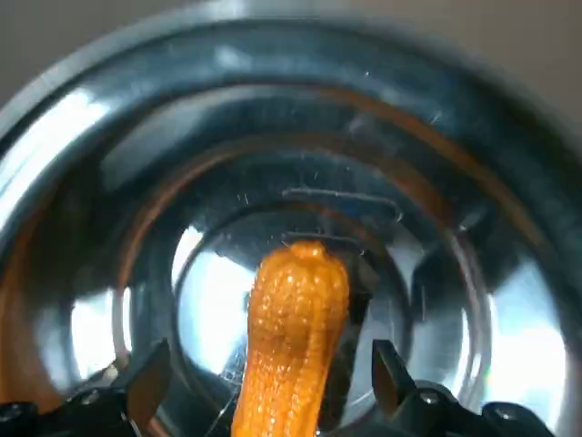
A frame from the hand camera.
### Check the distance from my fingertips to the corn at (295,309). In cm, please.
1.9 cm.

